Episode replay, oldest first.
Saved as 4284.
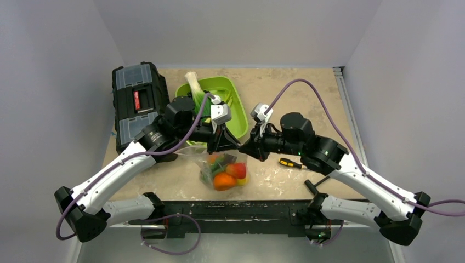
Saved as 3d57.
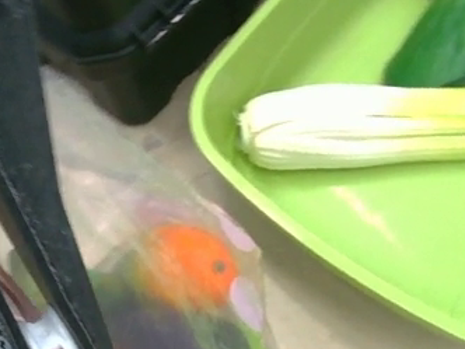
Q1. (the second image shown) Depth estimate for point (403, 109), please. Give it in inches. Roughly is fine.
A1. approx. 18 inches

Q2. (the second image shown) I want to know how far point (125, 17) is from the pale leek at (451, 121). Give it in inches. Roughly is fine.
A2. approx. 9 inches

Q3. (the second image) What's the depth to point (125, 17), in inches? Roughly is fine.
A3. approx. 16 inches

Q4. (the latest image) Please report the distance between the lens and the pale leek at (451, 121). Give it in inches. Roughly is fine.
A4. approx. 18 inches

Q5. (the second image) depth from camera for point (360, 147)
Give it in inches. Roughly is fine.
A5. approx. 18 inches

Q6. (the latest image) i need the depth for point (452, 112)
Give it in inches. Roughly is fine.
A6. approx. 18 inches

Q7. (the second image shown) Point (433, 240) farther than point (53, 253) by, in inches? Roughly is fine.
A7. approx. 13 inches

